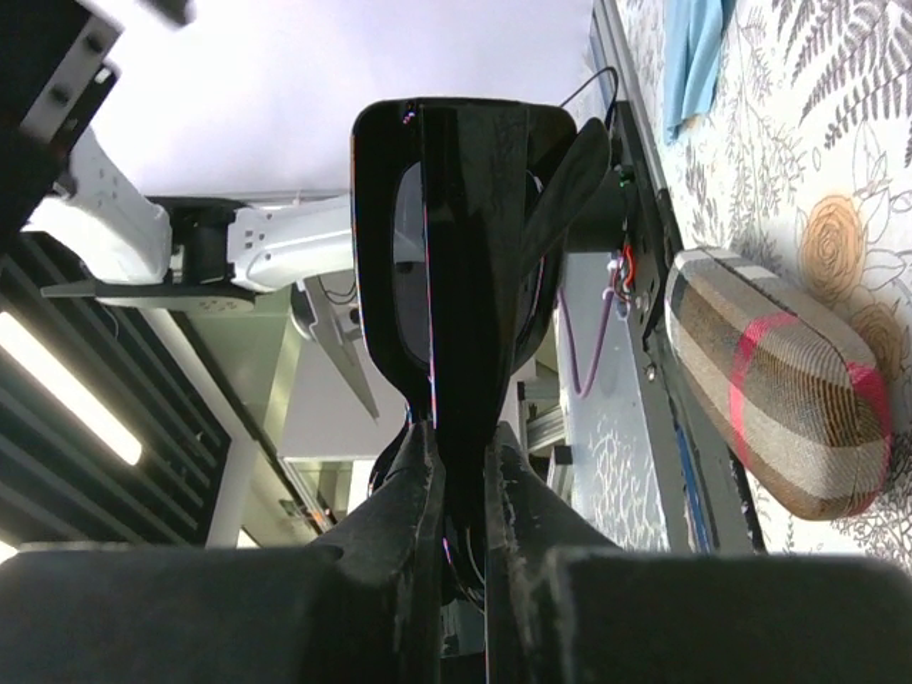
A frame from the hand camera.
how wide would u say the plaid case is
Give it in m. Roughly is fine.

0.06 m wide.

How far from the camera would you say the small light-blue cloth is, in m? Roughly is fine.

The small light-blue cloth sits about 0.32 m away.

